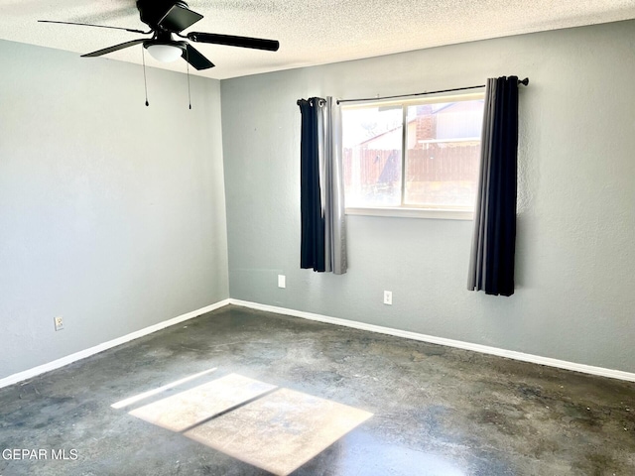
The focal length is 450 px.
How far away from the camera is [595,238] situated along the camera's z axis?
2.98 m

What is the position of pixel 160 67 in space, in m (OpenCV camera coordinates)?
(-1.35, -1.46, 3.87)

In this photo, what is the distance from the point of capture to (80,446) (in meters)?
2.33

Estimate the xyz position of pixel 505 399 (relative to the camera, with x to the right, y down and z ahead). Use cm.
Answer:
(115, 99, 276)

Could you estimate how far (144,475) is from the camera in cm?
210

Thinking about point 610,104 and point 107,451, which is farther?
point 610,104

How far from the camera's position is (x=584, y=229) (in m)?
3.00

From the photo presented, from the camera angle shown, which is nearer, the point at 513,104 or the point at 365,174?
the point at 513,104

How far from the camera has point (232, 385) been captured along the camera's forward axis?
9.81 feet

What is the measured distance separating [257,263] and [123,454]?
2.46 meters

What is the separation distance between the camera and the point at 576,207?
3014 millimetres

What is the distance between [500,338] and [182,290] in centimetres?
282

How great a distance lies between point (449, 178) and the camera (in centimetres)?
348

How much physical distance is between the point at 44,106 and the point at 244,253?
217 centimetres

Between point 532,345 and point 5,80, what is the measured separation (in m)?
4.03

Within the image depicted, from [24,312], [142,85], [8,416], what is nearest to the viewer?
[8,416]

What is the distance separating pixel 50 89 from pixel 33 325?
1.66m

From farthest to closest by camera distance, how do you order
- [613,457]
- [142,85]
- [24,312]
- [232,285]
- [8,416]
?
[232,285], [142,85], [24,312], [8,416], [613,457]

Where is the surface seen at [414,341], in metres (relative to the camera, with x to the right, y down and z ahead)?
(0.80, 0.85, 3.70)

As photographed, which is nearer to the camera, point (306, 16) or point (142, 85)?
point (306, 16)

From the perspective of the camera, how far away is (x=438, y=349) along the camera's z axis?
354cm

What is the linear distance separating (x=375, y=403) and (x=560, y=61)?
252cm

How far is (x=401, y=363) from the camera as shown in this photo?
329 cm
